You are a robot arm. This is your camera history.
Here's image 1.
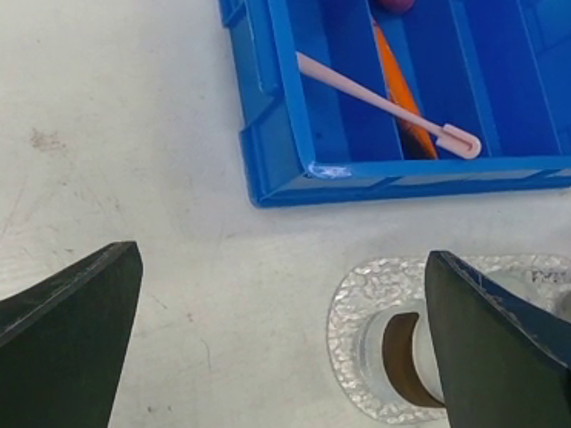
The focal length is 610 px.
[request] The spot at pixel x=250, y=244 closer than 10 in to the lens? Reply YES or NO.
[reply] NO
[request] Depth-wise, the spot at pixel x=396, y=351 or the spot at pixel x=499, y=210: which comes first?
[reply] spot at pixel x=396, y=351
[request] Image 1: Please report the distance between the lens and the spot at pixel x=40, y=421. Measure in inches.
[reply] 3.9
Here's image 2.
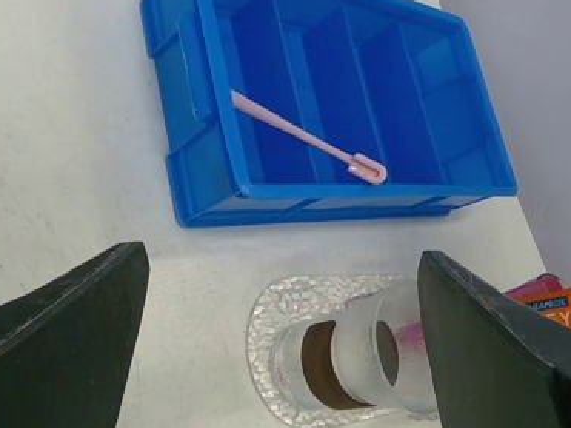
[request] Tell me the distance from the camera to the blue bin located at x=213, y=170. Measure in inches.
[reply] 15.6
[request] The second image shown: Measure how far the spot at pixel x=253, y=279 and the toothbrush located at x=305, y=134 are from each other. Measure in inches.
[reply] 4.5
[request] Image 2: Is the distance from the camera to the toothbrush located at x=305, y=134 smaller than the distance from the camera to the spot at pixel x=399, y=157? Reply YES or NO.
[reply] YES
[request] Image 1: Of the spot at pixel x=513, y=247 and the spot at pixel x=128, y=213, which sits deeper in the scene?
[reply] spot at pixel x=513, y=247
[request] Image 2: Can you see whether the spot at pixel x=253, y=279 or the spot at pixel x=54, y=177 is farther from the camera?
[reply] spot at pixel x=253, y=279
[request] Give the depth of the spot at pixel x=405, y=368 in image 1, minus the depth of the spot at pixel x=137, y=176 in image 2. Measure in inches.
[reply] -2.4
